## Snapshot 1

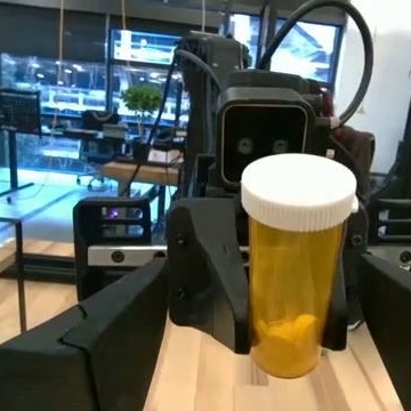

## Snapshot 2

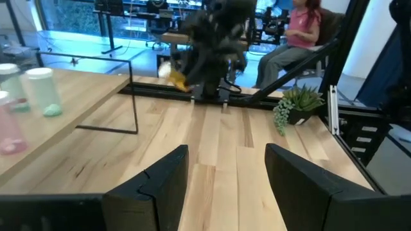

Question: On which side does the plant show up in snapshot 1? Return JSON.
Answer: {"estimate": "left"}

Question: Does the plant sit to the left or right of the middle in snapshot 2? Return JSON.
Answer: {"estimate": "right"}

